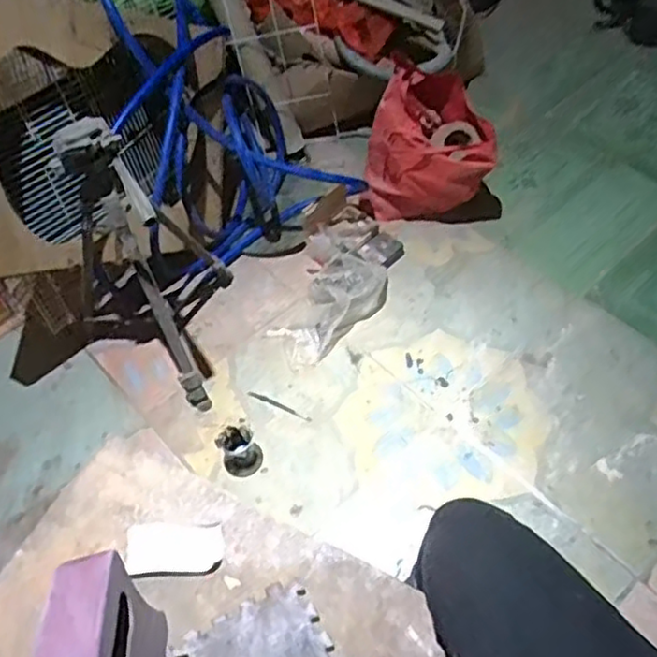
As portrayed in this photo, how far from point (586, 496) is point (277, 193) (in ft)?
2.93

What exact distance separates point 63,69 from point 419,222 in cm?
74.3

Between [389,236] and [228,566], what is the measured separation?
89.5cm

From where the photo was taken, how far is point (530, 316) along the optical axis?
136.5 cm

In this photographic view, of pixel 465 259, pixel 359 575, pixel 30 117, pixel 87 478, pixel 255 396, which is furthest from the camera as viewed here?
pixel 465 259

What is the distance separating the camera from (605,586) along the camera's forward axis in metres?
1.07

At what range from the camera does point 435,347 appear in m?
1.31

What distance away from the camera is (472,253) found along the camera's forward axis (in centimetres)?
142.1

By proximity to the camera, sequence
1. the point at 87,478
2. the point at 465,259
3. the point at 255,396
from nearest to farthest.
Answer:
the point at 87,478, the point at 255,396, the point at 465,259

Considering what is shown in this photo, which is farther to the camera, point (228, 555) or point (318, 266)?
point (318, 266)

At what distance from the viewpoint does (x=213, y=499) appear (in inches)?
29.36

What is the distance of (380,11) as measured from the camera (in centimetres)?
157.0

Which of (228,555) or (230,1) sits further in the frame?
(230,1)

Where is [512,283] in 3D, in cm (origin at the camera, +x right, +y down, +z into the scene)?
(37.2, -9.2, 137.6)

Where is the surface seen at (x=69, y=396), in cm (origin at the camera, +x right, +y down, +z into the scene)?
(-50.2, 13.2, 132.1)

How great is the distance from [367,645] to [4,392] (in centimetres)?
96.9

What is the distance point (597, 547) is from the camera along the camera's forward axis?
107.4cm

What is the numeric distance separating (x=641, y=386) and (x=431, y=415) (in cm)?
38.4

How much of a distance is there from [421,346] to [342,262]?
232 millimetres

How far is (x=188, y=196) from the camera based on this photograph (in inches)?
53.44

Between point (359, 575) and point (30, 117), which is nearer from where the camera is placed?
point (359, 575)

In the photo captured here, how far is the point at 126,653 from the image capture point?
1.519 feet

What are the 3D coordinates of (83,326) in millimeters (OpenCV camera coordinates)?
(-481, -5, 1339)
